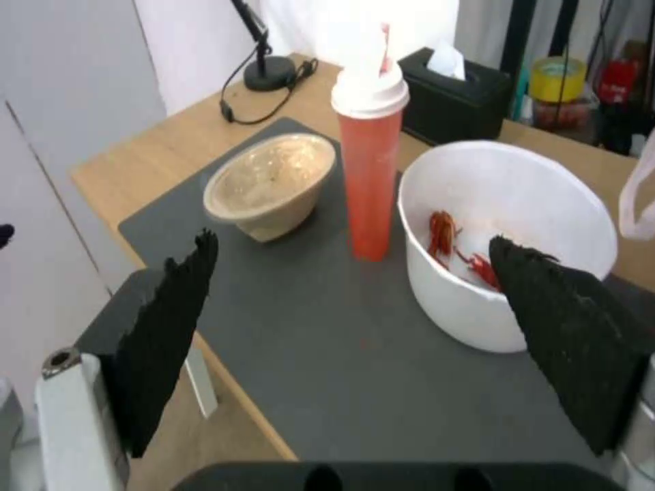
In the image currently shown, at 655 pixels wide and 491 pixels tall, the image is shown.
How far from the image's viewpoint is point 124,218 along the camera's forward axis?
1.958 feet

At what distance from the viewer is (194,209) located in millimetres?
587

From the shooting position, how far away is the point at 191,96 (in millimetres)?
1224

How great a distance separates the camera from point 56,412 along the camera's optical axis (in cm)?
6.0

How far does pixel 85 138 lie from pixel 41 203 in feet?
0.654

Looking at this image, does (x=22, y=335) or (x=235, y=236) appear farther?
(x=22, y=335)

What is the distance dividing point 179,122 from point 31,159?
0.549 m

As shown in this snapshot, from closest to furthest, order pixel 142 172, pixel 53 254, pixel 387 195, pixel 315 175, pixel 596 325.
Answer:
pixel 596 325 → pixel 387 195 → pixel 315 175 → pixel 142 172 → pixel 53 254

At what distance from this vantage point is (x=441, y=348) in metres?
0.392

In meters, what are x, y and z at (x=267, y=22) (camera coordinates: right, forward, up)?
(-0.213, 1.130, 0.575)

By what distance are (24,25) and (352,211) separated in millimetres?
1044

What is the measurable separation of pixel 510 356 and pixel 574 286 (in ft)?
1.103

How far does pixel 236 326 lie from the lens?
43.2 cm

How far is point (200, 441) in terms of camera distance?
43.03 inches

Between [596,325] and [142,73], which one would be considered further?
[142,73]

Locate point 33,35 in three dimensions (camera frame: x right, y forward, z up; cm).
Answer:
(-81.7, 90.4, 43.4)

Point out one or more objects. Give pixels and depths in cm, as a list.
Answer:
- white bowl [513, 198]: 47.7 cm

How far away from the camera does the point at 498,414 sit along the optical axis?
0.343 metres
